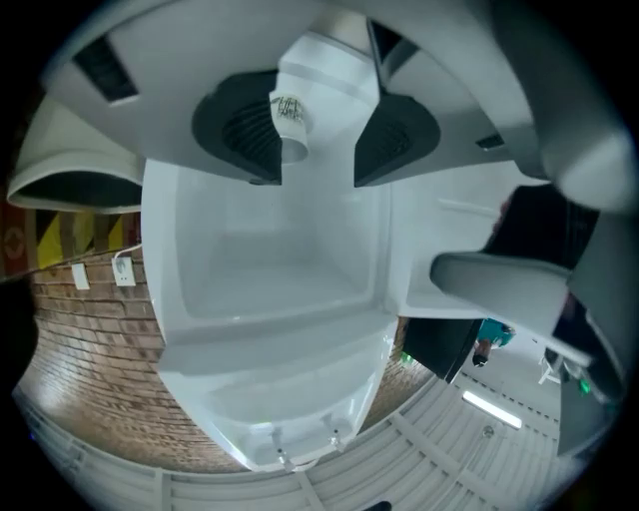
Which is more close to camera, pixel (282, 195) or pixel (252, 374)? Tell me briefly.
Closer: pixel (252, 374)

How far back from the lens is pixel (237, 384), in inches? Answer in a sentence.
Its depth is about 4.0 inches.

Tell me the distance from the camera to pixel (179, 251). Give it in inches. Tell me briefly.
About 4.5 inches.

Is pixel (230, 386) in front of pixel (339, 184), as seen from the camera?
Yes

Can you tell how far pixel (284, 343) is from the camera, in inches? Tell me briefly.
5.7 inches, roughly.

